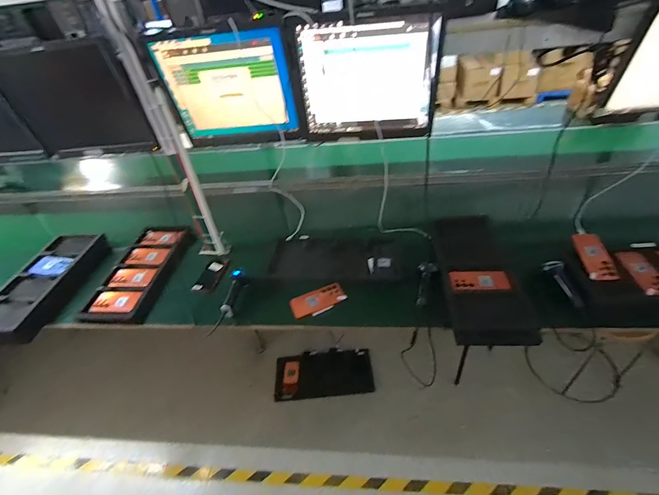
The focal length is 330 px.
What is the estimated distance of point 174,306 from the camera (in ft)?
3.904

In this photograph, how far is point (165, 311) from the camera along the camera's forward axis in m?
1.173

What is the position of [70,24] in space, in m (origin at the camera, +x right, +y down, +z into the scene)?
(-0.722, -0.621, 0.913)

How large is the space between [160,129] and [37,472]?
1.605m

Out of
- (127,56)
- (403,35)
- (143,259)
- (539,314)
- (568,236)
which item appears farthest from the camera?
(143,259)

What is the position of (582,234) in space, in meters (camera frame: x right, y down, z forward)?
(0.754, -0.037, 0.976)

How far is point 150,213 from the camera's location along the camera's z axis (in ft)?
7.691

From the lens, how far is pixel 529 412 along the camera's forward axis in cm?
134.5

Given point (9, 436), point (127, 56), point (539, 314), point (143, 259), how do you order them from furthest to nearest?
point (9, 436), point (143, 259), point (539, 314), point (127, 56)

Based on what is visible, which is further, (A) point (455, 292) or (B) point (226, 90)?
(A) point (455, 292)

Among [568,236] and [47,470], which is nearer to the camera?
[568,236]

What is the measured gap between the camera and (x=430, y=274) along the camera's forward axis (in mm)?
981

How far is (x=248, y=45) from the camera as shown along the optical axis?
795 mm

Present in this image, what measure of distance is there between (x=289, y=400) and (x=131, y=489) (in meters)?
0.703

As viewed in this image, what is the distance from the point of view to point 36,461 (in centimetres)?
147.6

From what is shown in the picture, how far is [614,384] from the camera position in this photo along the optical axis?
1.255 meters

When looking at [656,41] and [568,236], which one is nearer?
[656,41]

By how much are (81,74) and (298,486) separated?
5.600 feet

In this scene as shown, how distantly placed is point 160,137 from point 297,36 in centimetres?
50.5

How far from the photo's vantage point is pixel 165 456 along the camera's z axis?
4.677 ft

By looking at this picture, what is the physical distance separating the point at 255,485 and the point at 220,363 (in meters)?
0.521

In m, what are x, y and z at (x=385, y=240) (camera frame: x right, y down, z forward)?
(0.195, -0.025, 1.136)

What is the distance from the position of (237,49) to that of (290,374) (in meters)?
1.347
